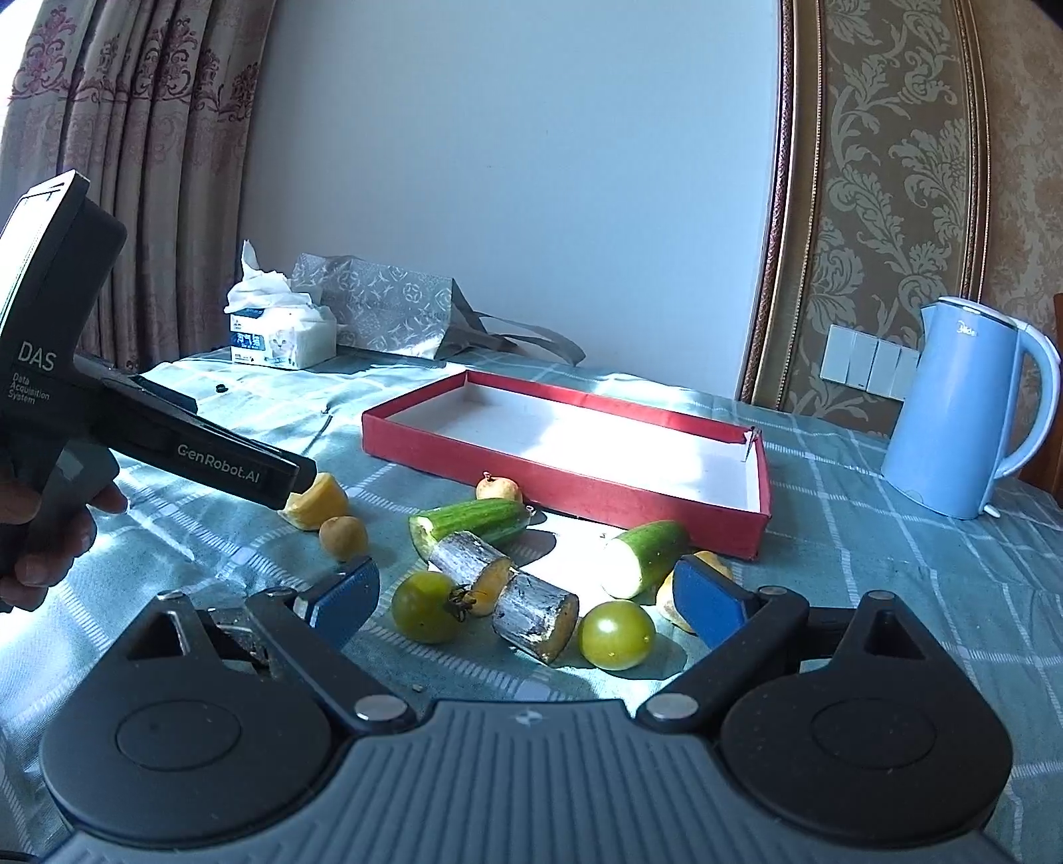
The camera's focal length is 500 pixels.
Operator: Would you say the cucumber stub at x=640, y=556 is narrower than 2 inches? Return a boolean.
Robot: true
Operator: With the grey patterned bag at x=392, y=310 as the reference, is the red-walled box at x=606, y=460 down or up on screen?
Robot: down
Operator: Quick one: in the image, is the red-walled box at x=606, y=460 right of the grey patterned bag at x=392, y=310 or left of it?
Robot: right
Operator: To drag the grey patterned bag at x=392, y=310 across to the cucumber stub, does it go up or down in the image?
Robot: down
Operator: Seen from the camera, does the red-walled box at x=606, y=460 appear closer or farther than the grey patterned bag at x=392, y=310?
Robot: closer
